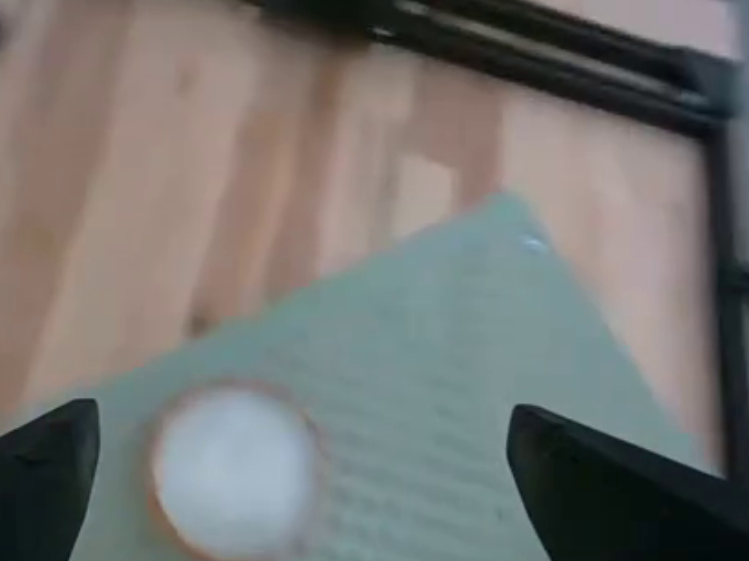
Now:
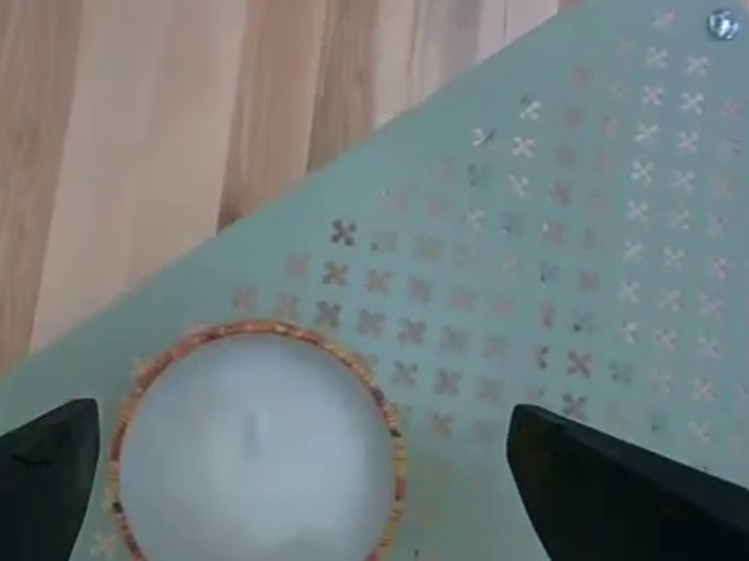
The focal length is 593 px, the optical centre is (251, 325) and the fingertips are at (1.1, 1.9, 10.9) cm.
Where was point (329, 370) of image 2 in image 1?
[285, 424]
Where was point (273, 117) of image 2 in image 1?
[237, 248]
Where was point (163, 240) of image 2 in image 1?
[141, 331]
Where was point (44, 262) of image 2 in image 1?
[43, 335]
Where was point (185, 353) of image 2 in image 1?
[193, 403]
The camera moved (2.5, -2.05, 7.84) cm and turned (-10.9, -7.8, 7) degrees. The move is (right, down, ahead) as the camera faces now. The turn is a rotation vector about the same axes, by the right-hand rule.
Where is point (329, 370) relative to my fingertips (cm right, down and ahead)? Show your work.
Same point in image 1: (285, 424)
Lens distortion: small
Without the rotation = (285, 424) rotated by (10.9, 7.8, -7) degrees = (371, 301)
Shift in y = 301 - 370 = -69 px
Pixels from centre = 301 - 325 = -24 px
Depth = (focal length * move down - pixels from centre * move ahead) / shift = (593 * (-2.05) - (-24) * 7.84) / (-69) = (-1215.65 - (-188.16)) / (-69) = -1027.49 / (-69) = 14.9 cm
Right of the camera = (x - centre x) * depth / focal length = (329 - 251) * 14.9 / 593 = 2.0 cm
Down from the camera = (y - centre y) * depth / focal length = (370 - 325) * 14.9 / 593 = 1.1 cm
From the fingertips = (right, down, depth) - fingertips = (2.0, 1.1, 14.9) - (1.1, 1.9, 10.9) = (0.9, -0.8, 4.0) cm
Would the fingertips close on that exact spot? no
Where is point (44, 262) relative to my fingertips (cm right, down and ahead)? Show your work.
Same point in image 1: (43, 335)
Lens distortion: small
Without the rotation = (43, 335) rotated by (10.9, 7.8, -7) degrees = (124, 243)
Shift in x = 124 - 44 = 80 px
Pixels from centre = 124 - 251 = -127 px
Depth = (focal length * move right - pixels from centre * move ahead) / shift = (593 * 2.5 - (-127) * 7.84) / 80 = (1482.5 - (-995.68)) / 80 = 2478.18 / 80 = 31.0 cm
Right of the camera = (x - centre x) * depth / focal length = (44 - 251) * 31.0 / 593 = -10.8 cm
Down from the camera = (y - centre y) * depth / focal length = (262 - 325) * 31.0 / 593 = -3.3 cm
From the fingertips = (right, down, depth) - fingertips = (-10.8, -3.3, 31.0) - (1.1, 1.9, 10.9) = (-11.9, -5.2, 20.1) cm
Would the fingertips close on that exact spot? no
